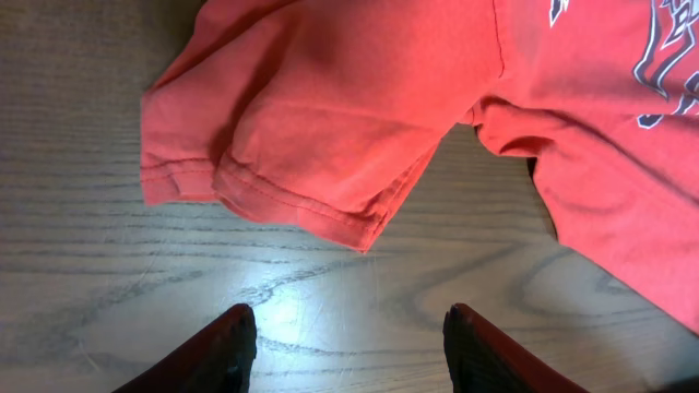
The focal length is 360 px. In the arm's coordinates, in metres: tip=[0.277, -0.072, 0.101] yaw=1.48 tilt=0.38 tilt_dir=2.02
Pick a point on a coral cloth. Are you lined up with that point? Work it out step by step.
Coral cloth: at (307, 102)
Spot straight below the gripper: (291, 217)
Error right in the image ≈ 0.007 m
Error up in the image ≈ 0.057 m
Image right, in the arm's axes = (cos(yaw), sin(yaw)) = (cos(1.48), sin(1.48)) = (0.091, 0.996)
Image up, in the arm's axes = (-sin(yaw), cos(yaw)) = (-0.996, 0.091)
Move = error right × image right + error up × image up = 0.007 × (0.091, 0.996) + 0.057 × (-0.996, 0.091) = (-0.056, 0.012) m
Target = tip + move = (0.277, -0.072) + (-0.056, 0.012) = (0.221, -0.060) m
Length of the move = √((-0.056)² + 0.012²) = 0.057 m
Lined up (within 0.02 m)? 0.057 ≥ 0.02, so no
